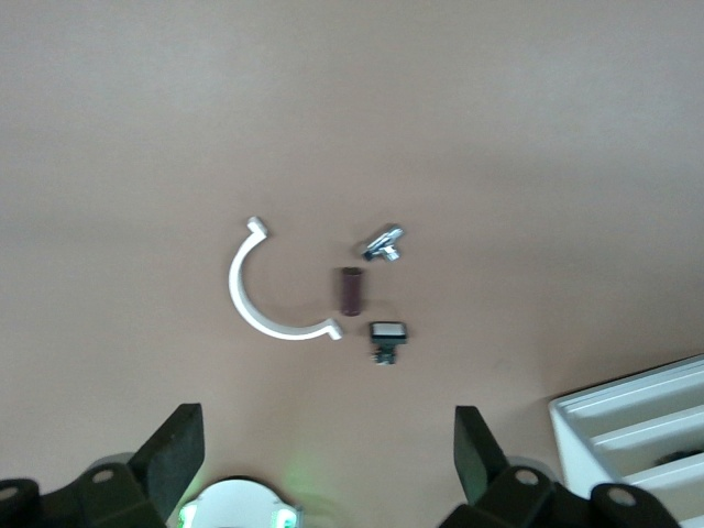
how far left-right is the white curved plastic clip at [253, 316] relative to the hand
Use meters. Return JSON. Count right as positive.
Answer:
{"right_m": -0.129}
how far ahead of the gripper tips is the white curved plastic clip at [253, 316] along its axis
Use meters. Return JSON.
Answer:
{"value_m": 0.415}
